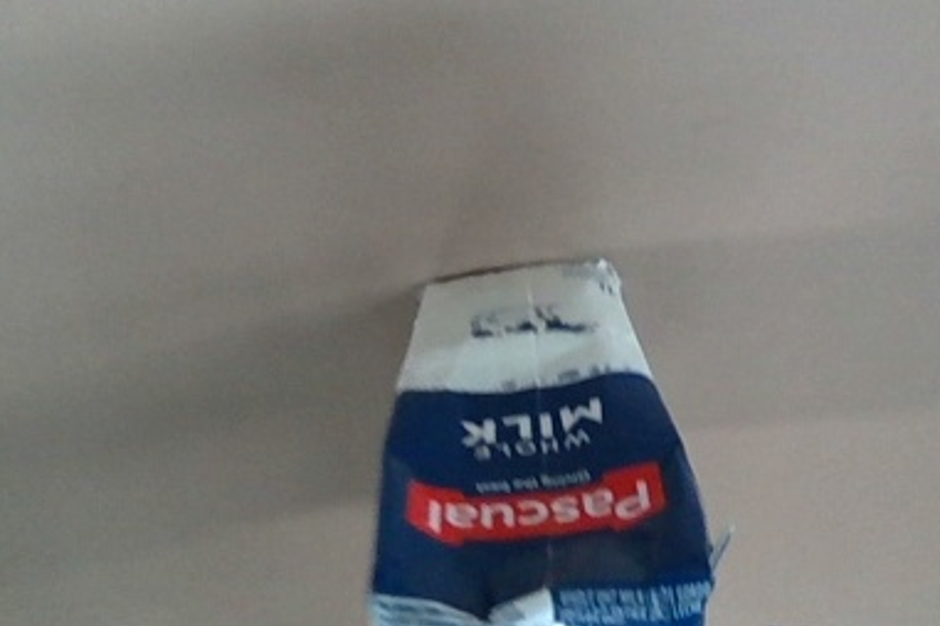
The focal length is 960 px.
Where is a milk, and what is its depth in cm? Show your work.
Pixel: (531, 543)
Opposite edges: (370, 575), (708, 537)
Span in pixels = √((708 − 370)² + (575 − 537)²) = 340 px
True span ≈ 6.9 cm
Distance from the camera = focal length × true span ÷ span in pixels = 960 × 6.9 ÷ 340 = 19.5 cm
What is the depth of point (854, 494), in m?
0.40
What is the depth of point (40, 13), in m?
0.32
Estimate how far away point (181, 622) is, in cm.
41.8
